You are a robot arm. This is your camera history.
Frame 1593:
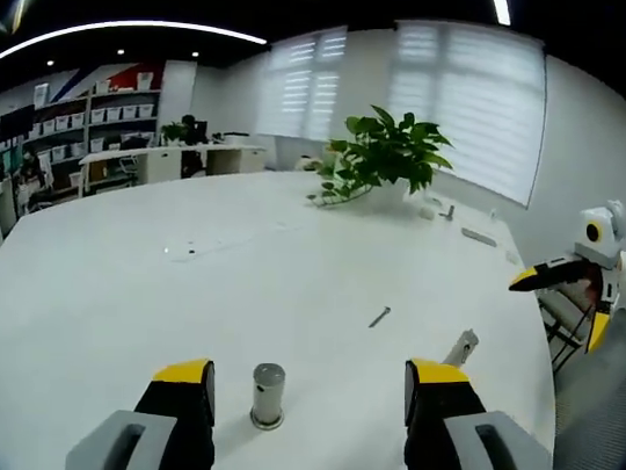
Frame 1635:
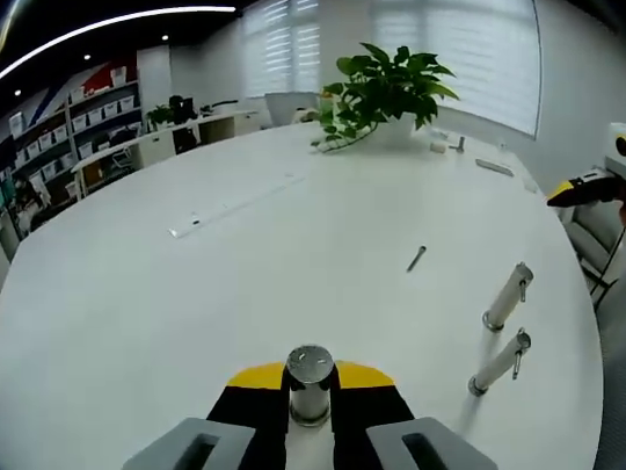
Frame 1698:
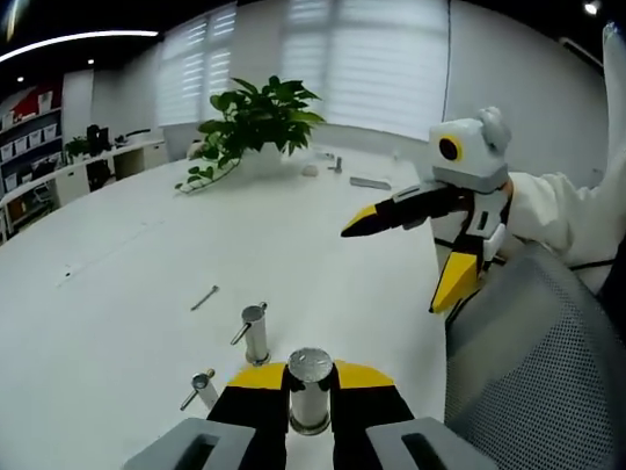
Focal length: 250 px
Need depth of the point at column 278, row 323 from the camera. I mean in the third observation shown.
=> Approximately 27 centimetres
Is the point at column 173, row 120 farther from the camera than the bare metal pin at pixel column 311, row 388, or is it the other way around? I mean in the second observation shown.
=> The point at column 173, row 120
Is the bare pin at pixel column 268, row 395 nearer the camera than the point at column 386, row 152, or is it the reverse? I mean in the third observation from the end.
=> The bare pin at pixel column 268, row 395
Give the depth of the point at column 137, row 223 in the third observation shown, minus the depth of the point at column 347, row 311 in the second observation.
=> 26 centimetres
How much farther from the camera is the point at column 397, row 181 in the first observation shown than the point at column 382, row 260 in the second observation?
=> 48 centimetres
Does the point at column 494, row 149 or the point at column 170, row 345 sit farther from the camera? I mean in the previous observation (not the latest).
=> The point at column 494, row 149
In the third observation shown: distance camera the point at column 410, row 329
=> Approximately 27 centimetres
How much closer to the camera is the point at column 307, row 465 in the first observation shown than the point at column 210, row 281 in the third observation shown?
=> 20 centimetres
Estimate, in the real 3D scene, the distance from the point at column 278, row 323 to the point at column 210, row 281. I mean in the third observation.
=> Approximately 12 centimetres
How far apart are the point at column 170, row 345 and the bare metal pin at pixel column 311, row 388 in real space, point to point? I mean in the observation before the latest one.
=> Approximately 14 centimetres
